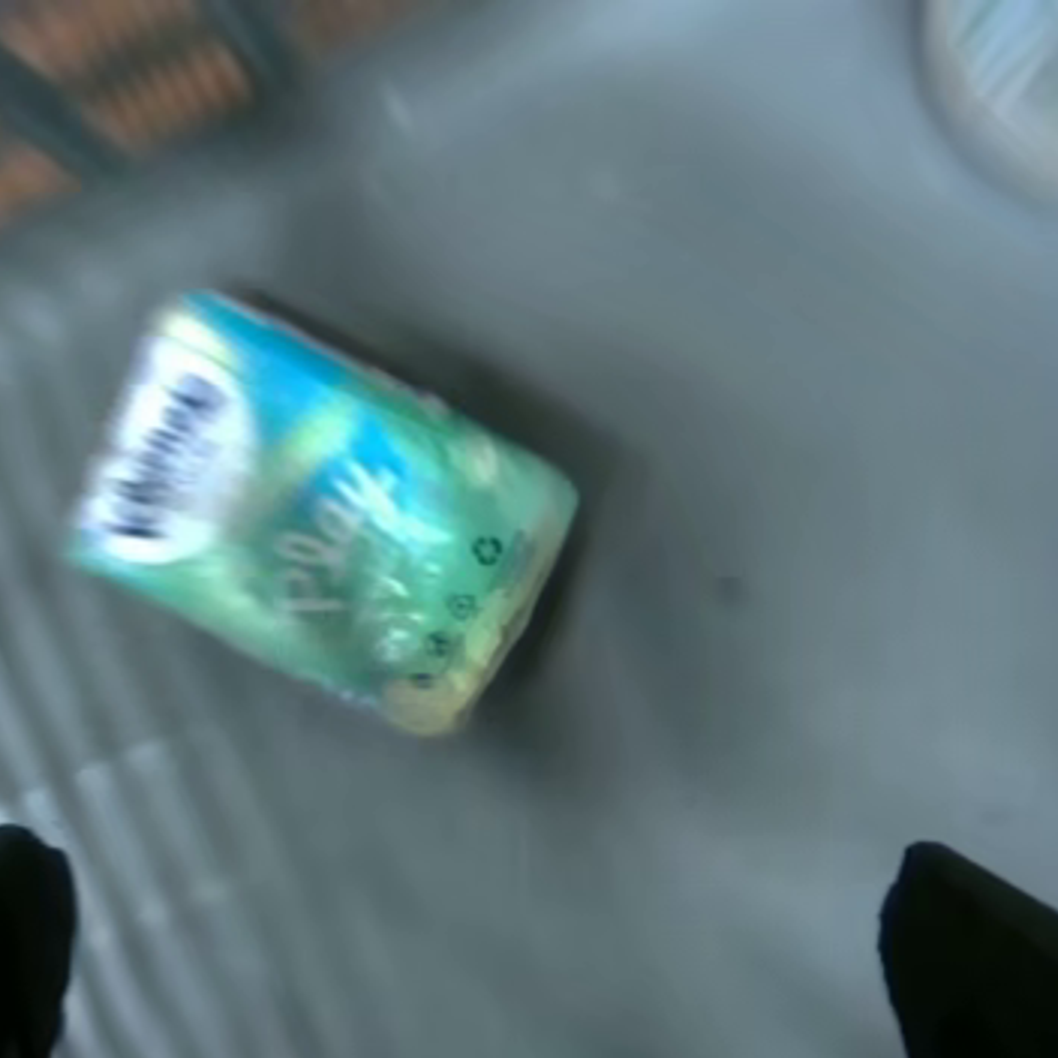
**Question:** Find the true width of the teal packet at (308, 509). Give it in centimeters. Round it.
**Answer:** 5cm

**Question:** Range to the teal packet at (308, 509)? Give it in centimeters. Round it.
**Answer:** 16cm

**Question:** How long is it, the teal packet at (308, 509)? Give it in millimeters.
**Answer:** 76mm

